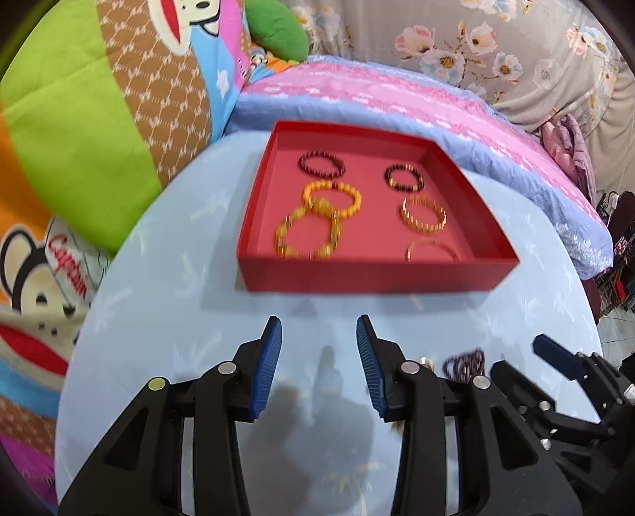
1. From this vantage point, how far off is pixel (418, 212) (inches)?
10.6
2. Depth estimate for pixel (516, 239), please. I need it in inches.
10.4
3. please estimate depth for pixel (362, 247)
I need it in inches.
8.9
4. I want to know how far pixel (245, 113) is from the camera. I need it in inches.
16.1
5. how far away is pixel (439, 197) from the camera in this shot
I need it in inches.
11.6
